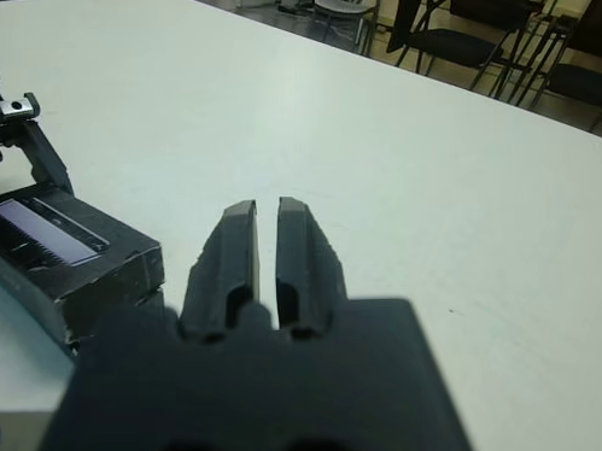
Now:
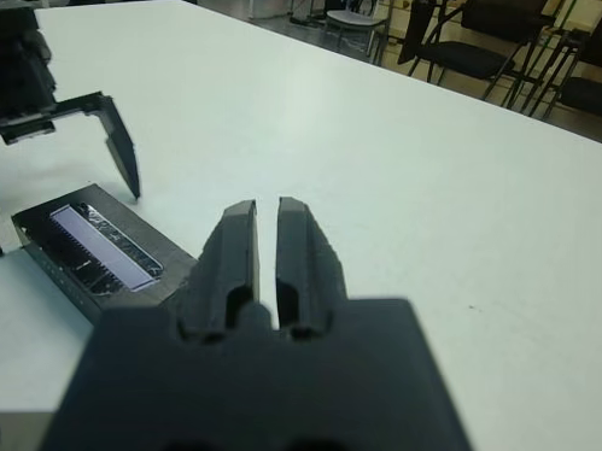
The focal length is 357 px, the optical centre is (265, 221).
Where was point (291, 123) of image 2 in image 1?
[275, 117]
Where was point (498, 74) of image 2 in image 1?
[487, 62]
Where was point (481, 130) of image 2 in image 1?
[469, 121]
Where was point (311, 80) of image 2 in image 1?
[297, 71]
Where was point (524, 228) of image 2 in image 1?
[511, 222]
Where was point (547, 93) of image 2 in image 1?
[535, 80]
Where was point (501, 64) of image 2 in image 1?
[489, 51]
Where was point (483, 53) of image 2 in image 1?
[472, 41]
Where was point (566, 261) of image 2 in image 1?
[554, 255]
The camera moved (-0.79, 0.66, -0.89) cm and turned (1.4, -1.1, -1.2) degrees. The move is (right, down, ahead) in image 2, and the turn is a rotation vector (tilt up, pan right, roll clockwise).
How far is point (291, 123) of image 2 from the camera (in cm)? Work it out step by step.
Same point in image 1: (275, 117)
Lens distortion: small
With the camera's turn undone = (275, 117) rotated by (-1.4, 1.1, 1.2) degrees = (284, 127)
Disparity in x = 284 - 291 = -7 px, too small to triangulate
Estimated depth ~ 40.8 cm
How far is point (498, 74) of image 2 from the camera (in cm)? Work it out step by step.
Same point in image 1: (487, 62)
Lens distortion: small
With the camera's turn undone = (487, 62) rotated by (-1.4, 1.1, 1.2) degrees = (497, 75)
Disparity in x = 497 - 498 = -1 px, too small to triangulate
Estimated depth ~ 189.8 cm
